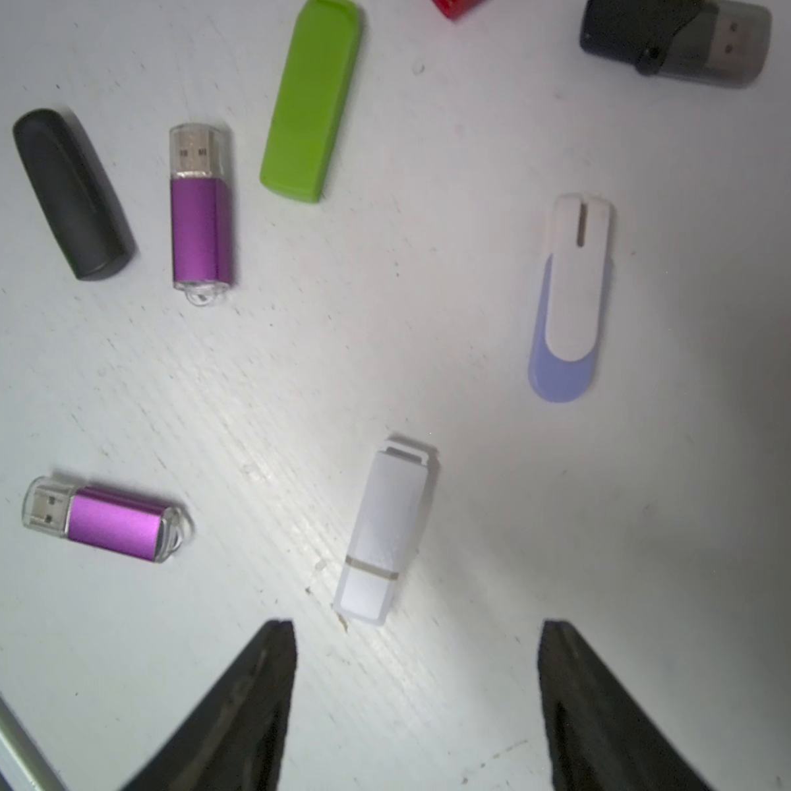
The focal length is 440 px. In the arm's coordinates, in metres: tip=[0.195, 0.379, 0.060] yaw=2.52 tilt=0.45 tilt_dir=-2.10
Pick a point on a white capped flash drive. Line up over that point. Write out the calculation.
White capped flash drive: at (386, 530)
Going straight down, the gripper lands at: (415, 555)
Offset right in the picture ≈ -0.009 m
Offset up in the picture ≈ 0.009 m
Picture right, in the arm's axes = (cos(yaw), sin(yaw)) = (cos(2.52), sin(2.52)) = (-0.813, 0.582)
Picture up, in the arm's axes = (-sin(yaw), cos(yaw)) = (-0.582, -0.813)
Move = offset right * picture right + offset up * picture up = -0.009 * (-0.813, 0.582) + 0.009 * (-0.582, -0.813) = (0.002, -0.013) m
New position = tip + move = (0.195, 0.379) + (0.002, -0.013) = (0.197, 0.366) m
Length of the move = sqrt(0.002^2 + (-0.013)^2) = 0.013 m
Lined up to begin with (within 0.02 m)? 0.013 < 0.02, so yes
